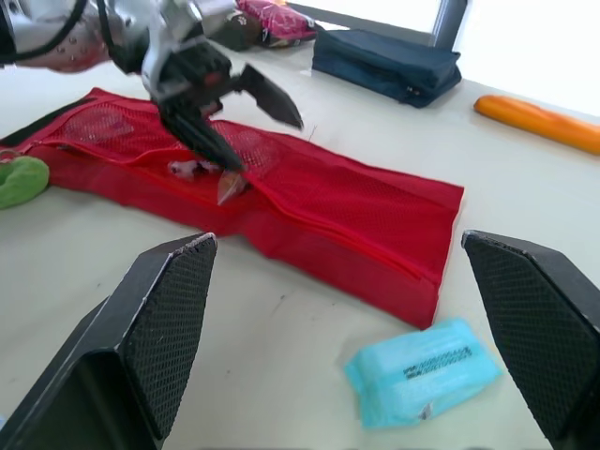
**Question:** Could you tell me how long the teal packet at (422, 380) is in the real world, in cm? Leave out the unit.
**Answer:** 8.8

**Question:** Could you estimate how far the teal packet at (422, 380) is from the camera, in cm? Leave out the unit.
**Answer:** 21.0

